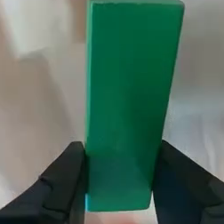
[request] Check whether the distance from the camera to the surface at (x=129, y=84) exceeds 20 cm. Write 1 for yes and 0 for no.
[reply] 0
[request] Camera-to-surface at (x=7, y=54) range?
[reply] 10.8 cm
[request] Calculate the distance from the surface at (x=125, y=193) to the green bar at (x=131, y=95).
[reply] 3.7 cm
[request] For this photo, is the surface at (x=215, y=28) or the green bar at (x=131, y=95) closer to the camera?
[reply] The green bar at (x=131, y=95)
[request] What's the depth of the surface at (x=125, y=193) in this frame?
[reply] 10.1 cm
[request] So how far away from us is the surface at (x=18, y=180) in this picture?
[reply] 13.4 cm
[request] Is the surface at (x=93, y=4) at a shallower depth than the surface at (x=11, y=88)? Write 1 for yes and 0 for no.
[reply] 1
